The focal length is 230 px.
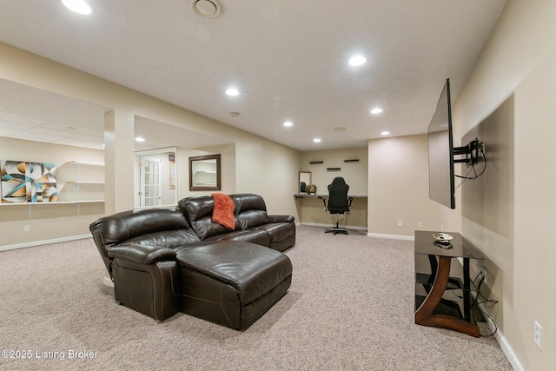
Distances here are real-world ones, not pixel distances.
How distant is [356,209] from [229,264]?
5.17 m

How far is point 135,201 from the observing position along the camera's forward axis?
6.45m

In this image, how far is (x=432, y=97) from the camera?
311cm

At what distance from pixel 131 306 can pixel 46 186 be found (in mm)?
4645

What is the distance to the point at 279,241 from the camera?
3992 millimetres

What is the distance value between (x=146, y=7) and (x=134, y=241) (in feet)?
7.04

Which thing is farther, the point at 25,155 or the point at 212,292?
the point at 25,155

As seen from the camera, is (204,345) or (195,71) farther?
(195,71)

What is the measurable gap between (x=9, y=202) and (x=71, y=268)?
2.49 meters

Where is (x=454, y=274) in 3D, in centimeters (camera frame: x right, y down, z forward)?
(199, 101, 264)

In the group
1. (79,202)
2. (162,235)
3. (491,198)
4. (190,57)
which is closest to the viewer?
(491,198)

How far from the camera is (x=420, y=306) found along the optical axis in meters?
1.99

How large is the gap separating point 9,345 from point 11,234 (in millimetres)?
4096

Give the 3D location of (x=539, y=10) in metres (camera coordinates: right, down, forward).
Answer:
(1.38, -0.92, 1.23)

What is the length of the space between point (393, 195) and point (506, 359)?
13.3 ft

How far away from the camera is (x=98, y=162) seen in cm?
609

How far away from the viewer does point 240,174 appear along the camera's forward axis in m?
4.90

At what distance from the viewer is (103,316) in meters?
2.08

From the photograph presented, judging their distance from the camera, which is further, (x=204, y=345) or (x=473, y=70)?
(x=473, y=70)

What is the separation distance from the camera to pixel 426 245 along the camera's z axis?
213cm

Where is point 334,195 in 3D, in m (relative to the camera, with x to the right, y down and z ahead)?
(1.39, 0.25, 5.71)

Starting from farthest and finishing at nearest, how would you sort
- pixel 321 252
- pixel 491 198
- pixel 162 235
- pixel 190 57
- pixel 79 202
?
pixel 79 202, pixel 321 252, pixel 162 235, pixel 190 57, pixel 491 198

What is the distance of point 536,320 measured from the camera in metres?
1.24
